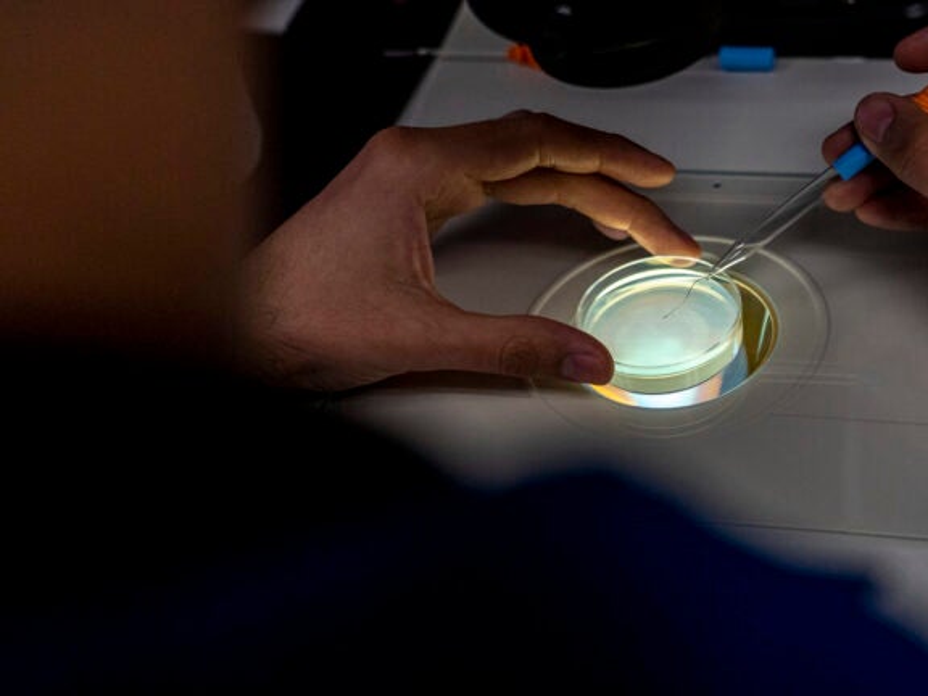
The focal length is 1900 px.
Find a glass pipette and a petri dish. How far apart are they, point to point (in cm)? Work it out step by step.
Glass pipette: pixel (836, 169), depth ≈ 64.8 cm
Petri dish: pixel (664, 323), depth ≈ 65.2 cm
Gap across the image ≈ 7.9 cm
Depth gap = 65.2 - 64.8 = 0.4 cm
Total distance = √(gap across the image² + depth gap²) = √(7.9² + 0.4²) = 7.9 cm
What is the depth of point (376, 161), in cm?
67.3
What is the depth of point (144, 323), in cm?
47.1
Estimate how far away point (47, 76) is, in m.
0.429
